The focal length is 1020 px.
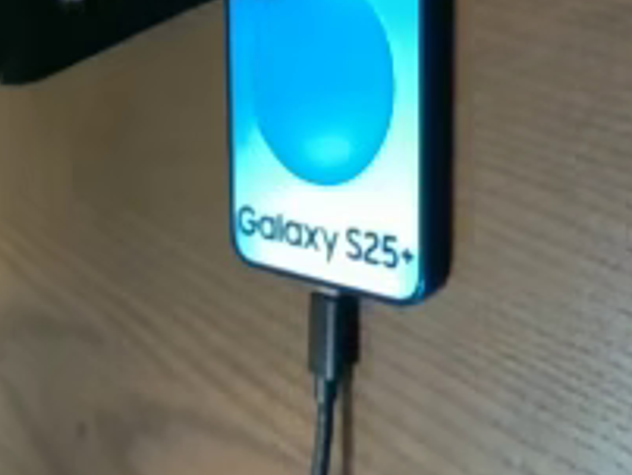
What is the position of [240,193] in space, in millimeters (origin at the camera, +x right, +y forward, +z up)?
(-21, 301, 13)

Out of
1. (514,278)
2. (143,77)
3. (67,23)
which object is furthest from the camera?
(143,77)

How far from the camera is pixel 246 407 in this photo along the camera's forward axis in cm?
32.7

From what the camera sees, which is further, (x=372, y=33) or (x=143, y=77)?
(x=143, y=77)

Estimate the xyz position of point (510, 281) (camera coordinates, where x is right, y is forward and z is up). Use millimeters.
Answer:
(48, 245, -11)

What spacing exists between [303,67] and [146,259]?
11.0cm

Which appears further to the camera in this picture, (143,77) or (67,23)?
(143,77)

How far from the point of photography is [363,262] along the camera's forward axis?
0.269 meters

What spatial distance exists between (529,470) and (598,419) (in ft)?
0.086

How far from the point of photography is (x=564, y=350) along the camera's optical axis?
0.237 metres

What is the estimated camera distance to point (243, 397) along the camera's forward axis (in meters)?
0.327

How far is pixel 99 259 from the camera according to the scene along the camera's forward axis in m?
0.374

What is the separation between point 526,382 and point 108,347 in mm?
179

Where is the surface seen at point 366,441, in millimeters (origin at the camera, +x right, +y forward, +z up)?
(15, 292, -57)

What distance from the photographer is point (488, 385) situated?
0.256 meters

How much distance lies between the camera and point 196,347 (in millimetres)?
341

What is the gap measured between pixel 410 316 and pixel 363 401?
0.033 metres

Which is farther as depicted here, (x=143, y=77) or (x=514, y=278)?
(x=143, y=77)

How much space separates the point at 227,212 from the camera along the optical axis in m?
0.318

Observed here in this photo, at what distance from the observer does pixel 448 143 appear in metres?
0.251

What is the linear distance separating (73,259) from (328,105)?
0.507 ft

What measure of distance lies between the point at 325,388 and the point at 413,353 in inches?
1.22

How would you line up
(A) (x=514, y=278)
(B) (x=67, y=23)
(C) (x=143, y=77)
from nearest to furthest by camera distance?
(B) (x=67, y=23), (A) (x=514, y=278), (C) (x=143, y=77)
